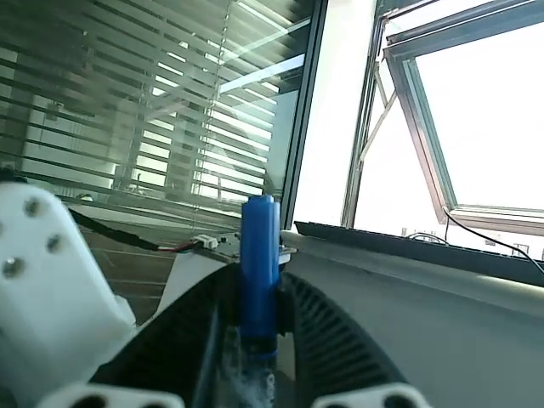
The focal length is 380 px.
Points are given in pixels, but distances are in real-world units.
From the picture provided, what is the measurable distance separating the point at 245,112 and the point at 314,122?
136mm

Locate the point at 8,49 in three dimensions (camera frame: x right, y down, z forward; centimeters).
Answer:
(-35.3, -19.9, 49.0)

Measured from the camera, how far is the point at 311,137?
74.1cm

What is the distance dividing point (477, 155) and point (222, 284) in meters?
0.873

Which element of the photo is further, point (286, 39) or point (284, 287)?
point (286, 39)

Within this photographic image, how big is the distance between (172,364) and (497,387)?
1.422 ft

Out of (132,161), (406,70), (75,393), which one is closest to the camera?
(75,393)

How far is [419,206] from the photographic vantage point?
0.958 metres

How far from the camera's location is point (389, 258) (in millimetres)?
492

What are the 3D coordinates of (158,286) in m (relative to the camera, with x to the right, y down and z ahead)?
(-0.201, 0.134, 0.625)

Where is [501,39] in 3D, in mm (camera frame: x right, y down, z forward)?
(399, -300, 697)

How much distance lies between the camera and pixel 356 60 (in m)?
0.809

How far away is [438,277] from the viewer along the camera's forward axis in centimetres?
44.0

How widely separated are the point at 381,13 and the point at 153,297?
741 mm

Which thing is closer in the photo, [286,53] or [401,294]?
[401,294]

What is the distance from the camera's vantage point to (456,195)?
95.3 centimetres

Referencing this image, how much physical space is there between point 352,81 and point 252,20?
0.238 meters

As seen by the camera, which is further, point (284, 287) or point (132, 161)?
point (132, 161)

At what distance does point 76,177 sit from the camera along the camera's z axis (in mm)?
551

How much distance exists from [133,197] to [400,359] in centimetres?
45.1

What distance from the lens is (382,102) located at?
86.6 centimetres

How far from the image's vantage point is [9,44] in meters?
0.490

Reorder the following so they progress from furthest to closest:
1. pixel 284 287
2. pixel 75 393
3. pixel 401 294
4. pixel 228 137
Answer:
pixel 228 137 > pixel 401 294 > pixel 284 287 > pixel 75 393
